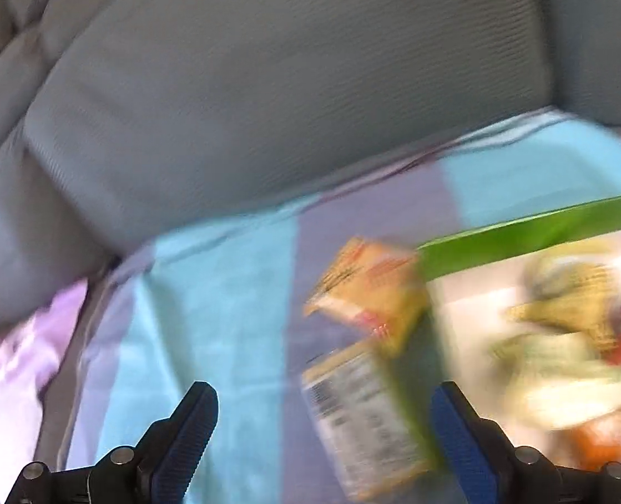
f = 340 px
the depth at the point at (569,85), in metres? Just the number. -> 0.286
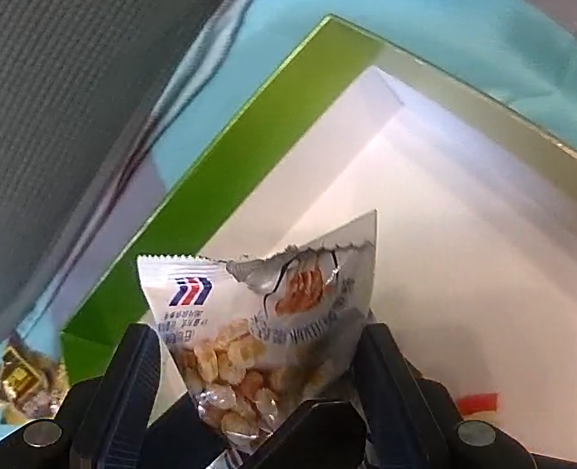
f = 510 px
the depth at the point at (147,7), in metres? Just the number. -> 0.351
